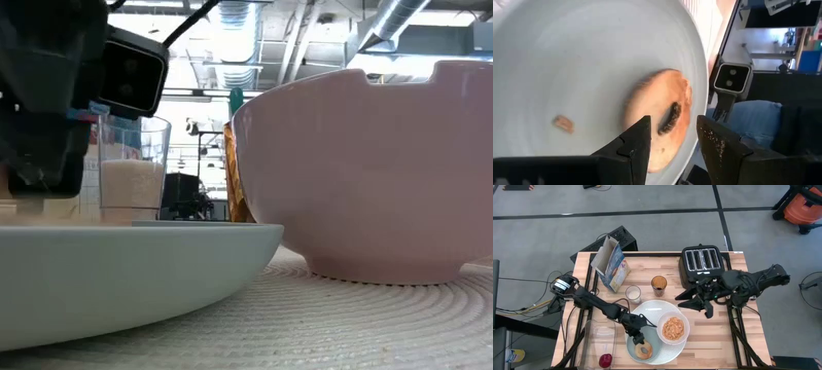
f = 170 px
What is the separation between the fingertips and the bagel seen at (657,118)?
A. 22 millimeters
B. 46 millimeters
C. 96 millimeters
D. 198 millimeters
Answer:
B.
